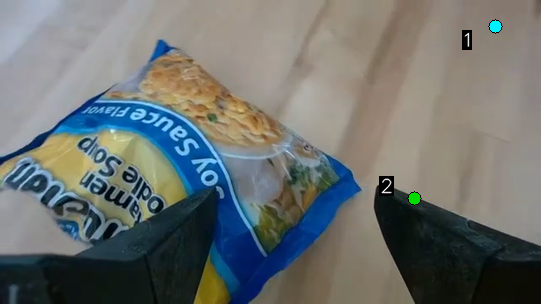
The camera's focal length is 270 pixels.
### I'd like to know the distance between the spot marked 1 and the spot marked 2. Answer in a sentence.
The spot marked 1 and the spot marked 2 sit about 181 millimeters from each other.

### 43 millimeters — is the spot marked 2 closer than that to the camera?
No

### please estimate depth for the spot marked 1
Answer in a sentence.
The spot marked 1 lies at roughly 192 millimeters from the camera.

